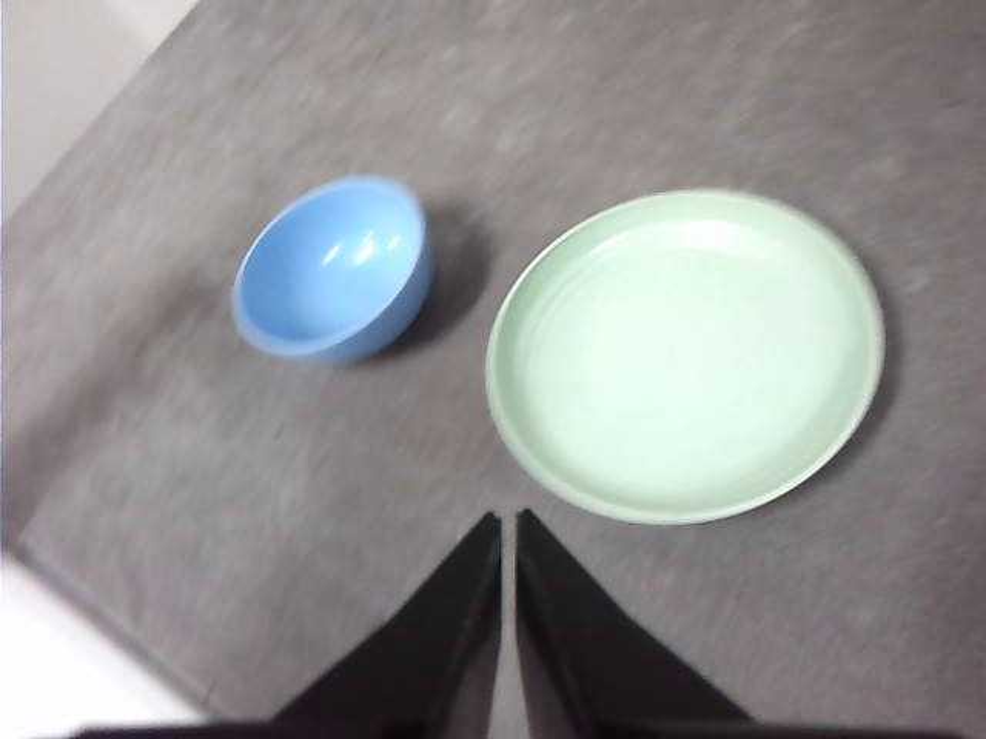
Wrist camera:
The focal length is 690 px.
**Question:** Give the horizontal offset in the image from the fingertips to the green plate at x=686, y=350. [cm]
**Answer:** I'd say 10.0 centimeters to the right.

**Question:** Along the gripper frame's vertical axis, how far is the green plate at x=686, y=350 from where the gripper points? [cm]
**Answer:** It's 5.8 centimeters down in the gripper's frame.

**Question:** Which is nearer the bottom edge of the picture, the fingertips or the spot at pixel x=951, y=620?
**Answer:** The spot at pixel x=951, y=620 is nearer the bottom of the picture than the fingertips.

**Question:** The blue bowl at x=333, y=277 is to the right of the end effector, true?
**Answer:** no

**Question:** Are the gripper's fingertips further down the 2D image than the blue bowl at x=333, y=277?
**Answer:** Yes.

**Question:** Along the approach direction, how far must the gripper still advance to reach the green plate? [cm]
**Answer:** About 25.7 centimeters, forward only.

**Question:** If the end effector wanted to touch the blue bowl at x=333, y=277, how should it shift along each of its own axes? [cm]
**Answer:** Shift 12.4 centimeters to the left, 4.9 centimeters down and 38.5 centimeters forward.

